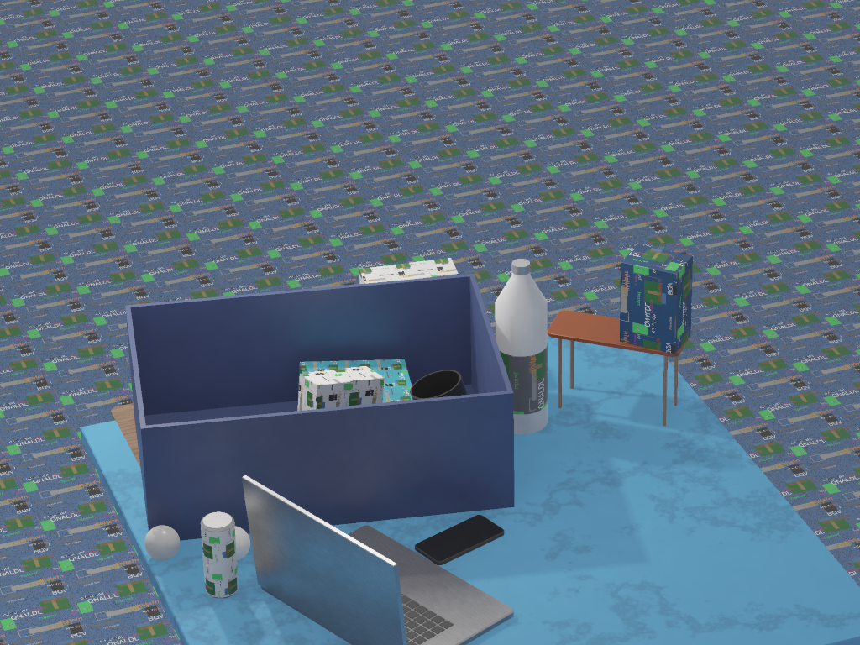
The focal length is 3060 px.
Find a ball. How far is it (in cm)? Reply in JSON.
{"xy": [162, 542], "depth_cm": 489.6}
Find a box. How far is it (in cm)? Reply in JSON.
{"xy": [656, 298], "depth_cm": 512.5}
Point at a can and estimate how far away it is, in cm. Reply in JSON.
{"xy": [219, 555], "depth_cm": 479.0}
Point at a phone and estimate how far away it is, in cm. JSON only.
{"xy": [459, 540], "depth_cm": 494.8}
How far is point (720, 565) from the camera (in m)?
4.89
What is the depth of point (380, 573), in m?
4.55
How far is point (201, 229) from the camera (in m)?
7.53
